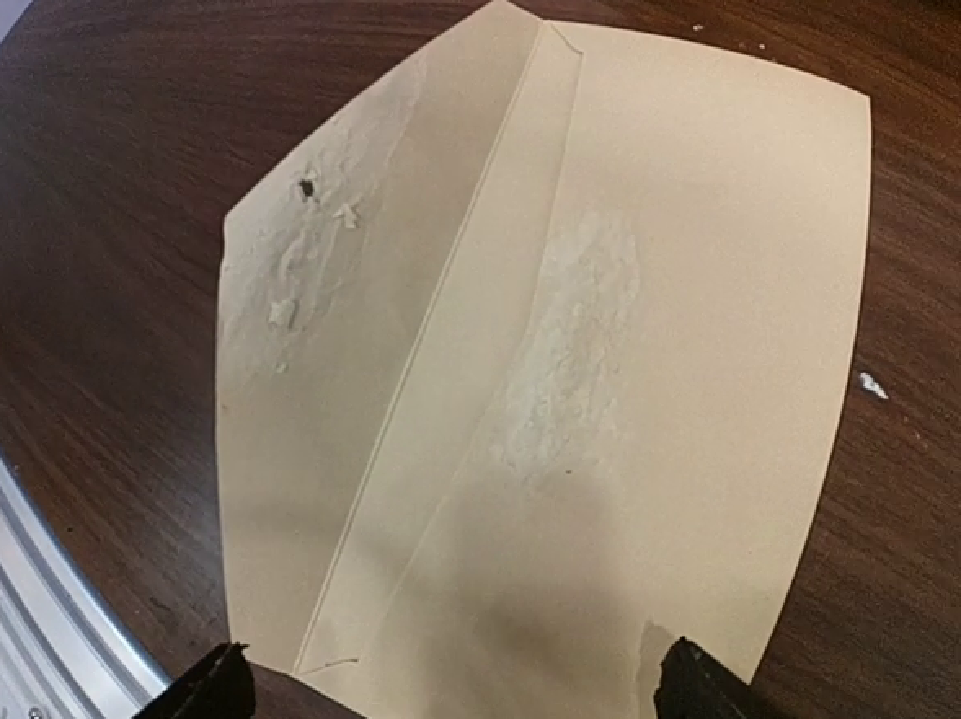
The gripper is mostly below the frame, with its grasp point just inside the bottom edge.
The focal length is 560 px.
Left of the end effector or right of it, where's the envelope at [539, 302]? Going by the photo, right.
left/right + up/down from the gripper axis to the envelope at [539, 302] Move 2.2cm to the right and 5.1cm up.
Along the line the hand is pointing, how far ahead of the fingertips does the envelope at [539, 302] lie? The envelope at [539, 302] is 7.3cm ahead.
